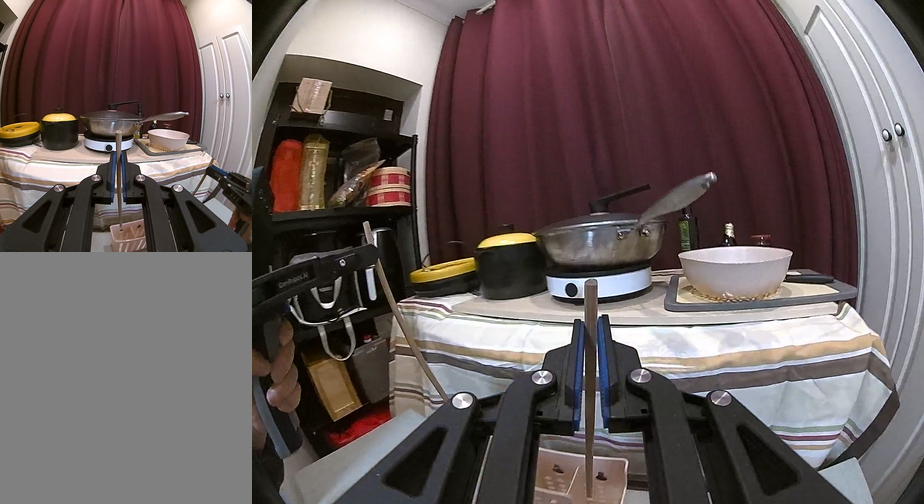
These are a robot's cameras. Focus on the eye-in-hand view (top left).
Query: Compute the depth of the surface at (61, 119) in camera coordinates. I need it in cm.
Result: Its depth is about 49.4 cm.
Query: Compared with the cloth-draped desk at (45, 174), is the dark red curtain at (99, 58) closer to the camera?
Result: No
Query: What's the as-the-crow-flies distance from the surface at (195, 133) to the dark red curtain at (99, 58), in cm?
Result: About 100.1 cm apart.
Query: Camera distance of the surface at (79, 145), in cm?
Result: About 60.0 cm.
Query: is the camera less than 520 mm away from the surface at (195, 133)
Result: No
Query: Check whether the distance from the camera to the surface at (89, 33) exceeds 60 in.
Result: No
